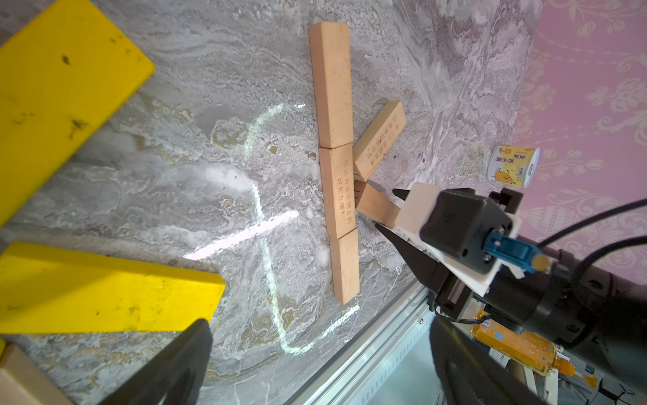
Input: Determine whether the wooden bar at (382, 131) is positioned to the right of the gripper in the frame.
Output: Yes
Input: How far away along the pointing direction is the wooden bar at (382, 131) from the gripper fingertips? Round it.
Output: Close to 0.15m.
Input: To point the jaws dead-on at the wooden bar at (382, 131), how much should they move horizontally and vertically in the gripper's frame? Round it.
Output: Move the gripper 0.06m right and 0.05m up.
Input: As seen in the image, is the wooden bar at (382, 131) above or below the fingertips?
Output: In the image, the wooden bar at (382, 131) is above the fingertips.
